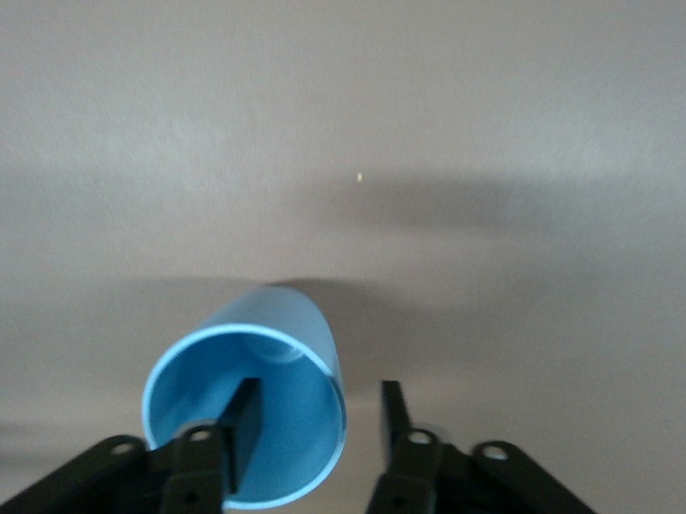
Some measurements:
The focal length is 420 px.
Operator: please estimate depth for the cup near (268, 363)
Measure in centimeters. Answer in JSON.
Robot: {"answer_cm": 25.6}
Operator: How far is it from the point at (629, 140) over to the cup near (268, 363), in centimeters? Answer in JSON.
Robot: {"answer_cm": 25.5}
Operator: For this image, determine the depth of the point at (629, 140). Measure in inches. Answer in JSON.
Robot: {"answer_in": 9.6}
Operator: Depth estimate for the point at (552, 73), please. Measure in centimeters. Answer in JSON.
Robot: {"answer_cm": 23.5}
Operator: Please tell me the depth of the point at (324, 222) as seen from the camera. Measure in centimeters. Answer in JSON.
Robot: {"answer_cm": 24.7}
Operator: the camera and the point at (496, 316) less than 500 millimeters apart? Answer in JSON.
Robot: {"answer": true}
